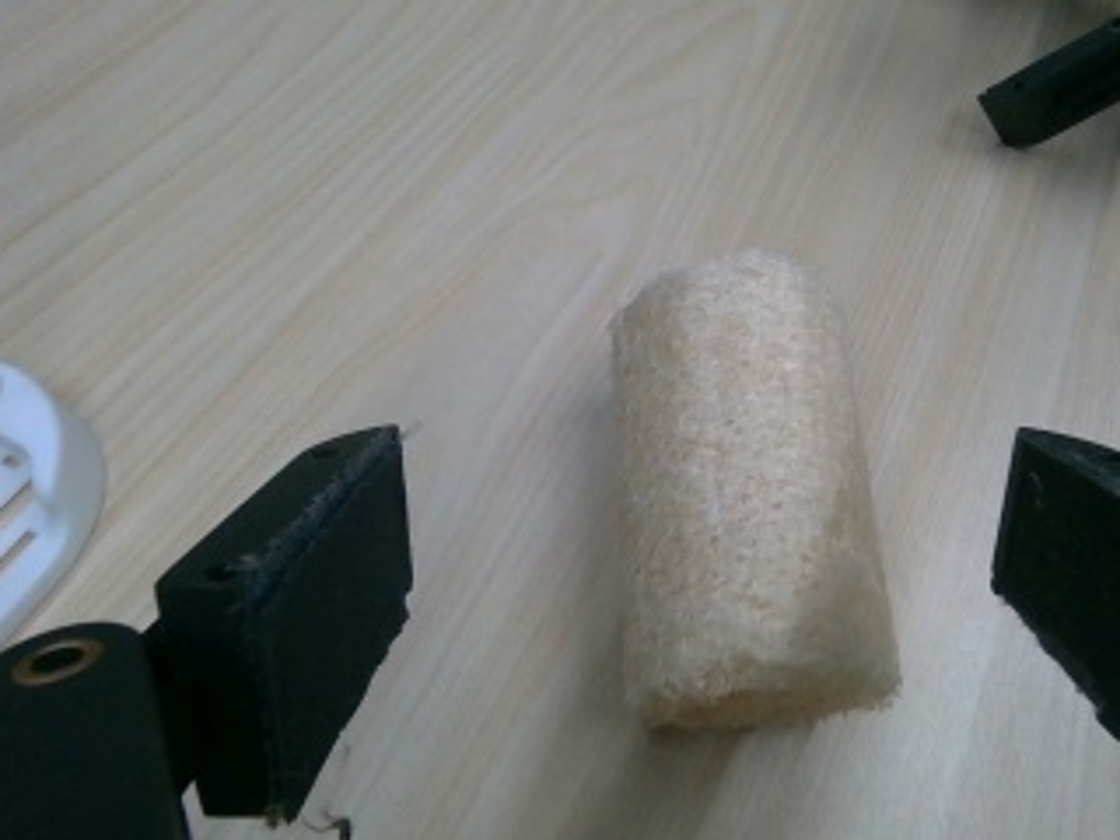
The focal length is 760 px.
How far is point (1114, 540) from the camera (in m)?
0.077
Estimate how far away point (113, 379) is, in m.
0.183
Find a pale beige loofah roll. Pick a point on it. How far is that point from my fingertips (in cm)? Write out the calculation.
Where the fingertips would meet: at (702, 470), depth: about 11.4 cm
Pale beige loofah roll: at (754, 502), depth: about 12.3 cm
Ahead = object depth - fingertip depth = 12.3 - 11.4 = 0.9 cm
Right of the fingertips: about 0.9 cm
Down from the fingertips: about 0.6 cm
Distance = sqrt(ahead^2 + right^2 + down^2) = sqrt(0.9^2 + 0.9^2 + 0.6^2) = 1.4 cm
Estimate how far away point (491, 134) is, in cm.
23.3
